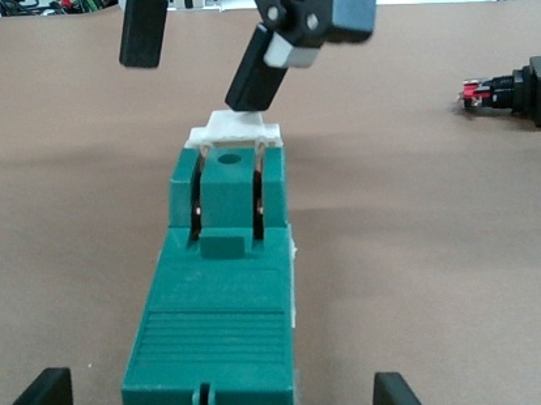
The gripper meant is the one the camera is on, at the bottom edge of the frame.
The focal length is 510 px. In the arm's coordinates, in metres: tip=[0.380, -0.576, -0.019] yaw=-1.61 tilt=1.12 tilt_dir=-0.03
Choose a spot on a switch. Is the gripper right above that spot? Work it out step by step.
Switch: at (213, 320)
Going straight down, the gripper lands at: (224, 399)
Error right in the image ≈ 0.000 m
Error up in the image ≈ -0.005 m (measured in the arm's xy plane; from this camera angle, the point appears above the landing spot)
Image right, in the arm's axes = (cos(yaw), sin(yaw)) = (cos(-1.61), sin(-1.61)) = (-0.039, -0.999)
Image up, in the arm's axes = (-sin(yaw), cos(yaw)) = (0.999, -0.039)
Move = error right * image right + error up * image up = 0.000 * (-0.039, -0.999) + (-0.005) * (0.999, -0.039) = (-0.005, 0.000) m
Target = tip + move = (0.380, -0.576) + (-0.005, 0.000) = (0.375, -0.576) m
Length of the move = sqrt((-0.005)^2 + 0.000^2) = 0.005 m
Lined up (within 0.02 m)? 0.005 < 0.02, so yes
